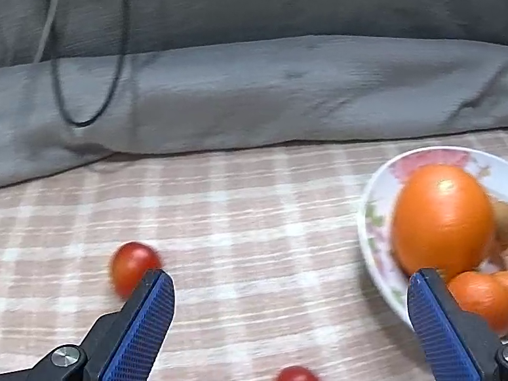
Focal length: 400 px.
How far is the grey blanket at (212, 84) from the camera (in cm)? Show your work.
Real span ≈ 8.0 cm
Endpoints: (208, 46), (219, 149)
Span in the image = sqrt((219 - 208)^2 + (149 - 46)^2) = 104 px
Depth = focal length * real span / span in the image = 400 * 8.0 / 104 = 30.8 cm
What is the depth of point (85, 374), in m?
0.068
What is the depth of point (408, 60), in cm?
34.3
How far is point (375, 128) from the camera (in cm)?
34.1
